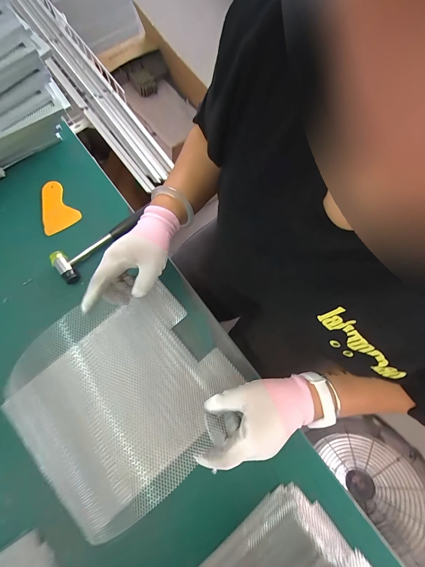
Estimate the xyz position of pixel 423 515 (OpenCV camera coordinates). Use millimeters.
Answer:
(585, 643, 717)

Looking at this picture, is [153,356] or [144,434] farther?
[153,356]

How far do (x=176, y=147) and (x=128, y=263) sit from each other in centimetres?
61.4

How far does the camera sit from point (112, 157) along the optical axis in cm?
109.2

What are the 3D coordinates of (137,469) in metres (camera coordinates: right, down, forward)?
(-0.104, 0.258, 0.359)

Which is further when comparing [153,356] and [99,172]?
[99,172]

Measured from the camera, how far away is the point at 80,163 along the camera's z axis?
0.52 meters

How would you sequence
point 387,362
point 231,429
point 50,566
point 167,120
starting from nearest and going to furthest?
point 387,362
point 231,429
point 50,566
point 167,120

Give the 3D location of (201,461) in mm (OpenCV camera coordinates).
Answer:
(-13, 207, 300)

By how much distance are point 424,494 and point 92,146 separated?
1.73 meters

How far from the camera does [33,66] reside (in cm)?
41.8

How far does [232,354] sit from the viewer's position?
0.45m

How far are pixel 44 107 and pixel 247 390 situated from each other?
0.57m

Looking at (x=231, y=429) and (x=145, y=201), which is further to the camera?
(x=145, y=201)

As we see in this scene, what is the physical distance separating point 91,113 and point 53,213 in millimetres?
462

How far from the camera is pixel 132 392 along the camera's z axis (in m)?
0.41

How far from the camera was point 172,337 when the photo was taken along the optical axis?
17.76 inches

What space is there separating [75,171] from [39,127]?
0.281 feet

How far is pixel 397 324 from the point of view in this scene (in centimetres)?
23.3

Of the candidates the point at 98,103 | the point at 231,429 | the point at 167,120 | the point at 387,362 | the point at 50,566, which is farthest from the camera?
the point at 167,120

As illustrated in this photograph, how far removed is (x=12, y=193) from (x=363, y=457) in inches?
47.51

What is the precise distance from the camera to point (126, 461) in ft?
1.19

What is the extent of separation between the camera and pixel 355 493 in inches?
30.83
